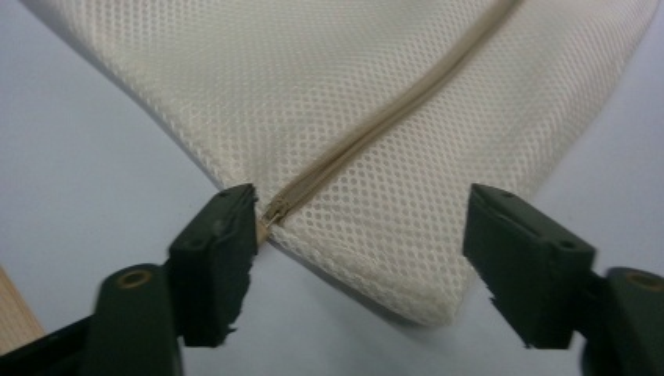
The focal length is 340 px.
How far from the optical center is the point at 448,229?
139mm

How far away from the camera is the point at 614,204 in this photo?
16.4 cm

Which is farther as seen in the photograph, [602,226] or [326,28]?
[326,28]

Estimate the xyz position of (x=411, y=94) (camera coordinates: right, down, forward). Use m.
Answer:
(0.040, -0.046, 0.170)

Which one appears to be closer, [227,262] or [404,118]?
[227,262]

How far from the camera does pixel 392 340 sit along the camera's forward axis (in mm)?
126

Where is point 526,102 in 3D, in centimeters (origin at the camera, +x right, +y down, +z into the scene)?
(10.0, -4.3, 17.3)

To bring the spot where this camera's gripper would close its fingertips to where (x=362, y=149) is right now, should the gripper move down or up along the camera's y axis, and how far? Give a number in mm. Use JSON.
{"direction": "up", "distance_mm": 23}

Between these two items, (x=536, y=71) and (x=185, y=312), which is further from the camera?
(x=536, y=71)

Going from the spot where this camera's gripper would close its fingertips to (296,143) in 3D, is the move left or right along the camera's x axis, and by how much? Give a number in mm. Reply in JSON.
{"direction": "left", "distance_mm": 24}

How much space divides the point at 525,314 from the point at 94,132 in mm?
176

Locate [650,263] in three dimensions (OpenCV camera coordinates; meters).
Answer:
(0.143, 0.034, 0.151)

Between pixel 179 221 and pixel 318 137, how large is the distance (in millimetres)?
68

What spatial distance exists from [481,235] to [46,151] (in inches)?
6.84

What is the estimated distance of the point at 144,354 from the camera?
4.7cm

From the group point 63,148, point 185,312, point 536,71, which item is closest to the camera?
point 185,312

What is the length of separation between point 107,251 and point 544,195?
0.625ft

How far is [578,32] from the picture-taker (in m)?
0.20

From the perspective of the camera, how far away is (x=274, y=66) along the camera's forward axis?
0.17 m

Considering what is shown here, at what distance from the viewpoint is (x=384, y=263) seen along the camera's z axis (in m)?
0.13

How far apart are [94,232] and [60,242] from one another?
0.039 feet

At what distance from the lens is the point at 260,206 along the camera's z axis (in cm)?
13.7

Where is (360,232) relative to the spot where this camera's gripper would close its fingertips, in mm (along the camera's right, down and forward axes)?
(3, 11, 23)

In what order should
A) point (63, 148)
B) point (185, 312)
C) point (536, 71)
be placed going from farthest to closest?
point (536, 71) > point (63, 148) > point (185, 312)

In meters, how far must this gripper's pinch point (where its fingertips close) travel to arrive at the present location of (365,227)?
0.03

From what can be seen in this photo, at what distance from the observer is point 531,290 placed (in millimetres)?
71

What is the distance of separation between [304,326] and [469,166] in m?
0.10
